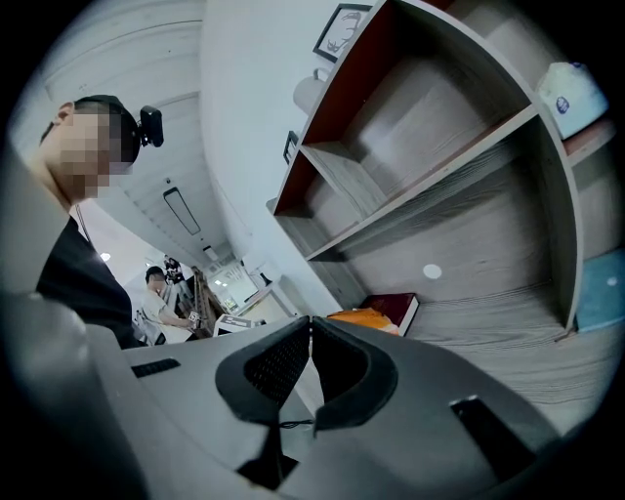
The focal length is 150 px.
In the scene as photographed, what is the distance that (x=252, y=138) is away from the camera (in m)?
0.58

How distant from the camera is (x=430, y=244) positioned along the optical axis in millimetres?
305

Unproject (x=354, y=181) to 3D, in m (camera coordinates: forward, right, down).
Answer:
(0.299, 0.091, -0.143)

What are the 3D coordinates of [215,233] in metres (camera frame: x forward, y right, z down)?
(3.270, -2.427, -0.323)

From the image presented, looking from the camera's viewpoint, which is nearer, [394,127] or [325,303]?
[394,127]

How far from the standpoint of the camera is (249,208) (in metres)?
1.10

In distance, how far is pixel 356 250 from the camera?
0.51 metres

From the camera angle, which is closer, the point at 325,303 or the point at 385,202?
the point at 385,202

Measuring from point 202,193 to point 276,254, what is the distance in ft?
6.45

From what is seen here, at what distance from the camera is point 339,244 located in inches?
21.37

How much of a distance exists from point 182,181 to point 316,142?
230.9 cm

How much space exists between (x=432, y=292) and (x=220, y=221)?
12.052ft

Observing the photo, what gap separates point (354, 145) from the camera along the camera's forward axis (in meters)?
0.31

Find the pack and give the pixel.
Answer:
(365, 317)

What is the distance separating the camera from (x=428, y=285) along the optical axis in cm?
35.9

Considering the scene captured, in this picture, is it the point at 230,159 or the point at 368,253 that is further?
the point at 230,159

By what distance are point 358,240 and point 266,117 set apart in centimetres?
58.7

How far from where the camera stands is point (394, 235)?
37.1 centimetres
